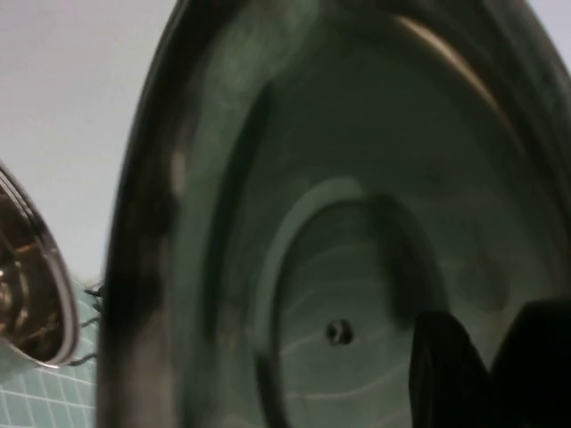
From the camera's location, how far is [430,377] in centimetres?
8.8

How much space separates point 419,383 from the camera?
0.103m

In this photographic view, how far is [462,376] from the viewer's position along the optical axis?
0.281 feet

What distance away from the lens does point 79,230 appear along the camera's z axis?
85.0cm

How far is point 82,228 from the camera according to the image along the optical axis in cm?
84.7
